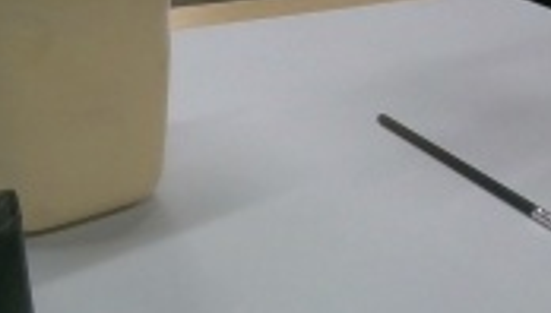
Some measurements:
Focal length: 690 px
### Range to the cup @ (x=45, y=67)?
Approx. 245 mm

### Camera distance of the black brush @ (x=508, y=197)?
Approx. 350 mm

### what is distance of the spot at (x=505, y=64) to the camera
Approx. 530 mm

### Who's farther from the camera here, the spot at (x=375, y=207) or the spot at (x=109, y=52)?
The spot at (x=375, y=207)

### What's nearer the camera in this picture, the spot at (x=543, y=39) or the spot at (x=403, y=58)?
The spot at (x=403, y=58)

